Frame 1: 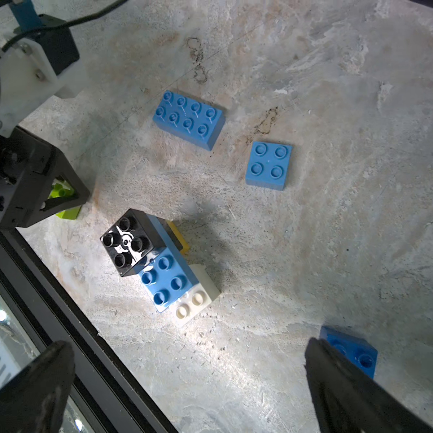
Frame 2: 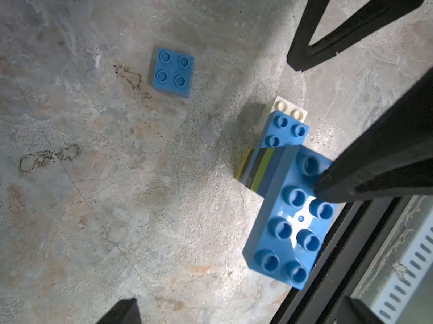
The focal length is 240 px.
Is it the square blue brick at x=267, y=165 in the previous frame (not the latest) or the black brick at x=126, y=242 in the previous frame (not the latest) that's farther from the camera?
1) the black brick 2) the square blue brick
2) the square blue brick
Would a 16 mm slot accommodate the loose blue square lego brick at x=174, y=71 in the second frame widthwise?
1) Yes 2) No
2) No
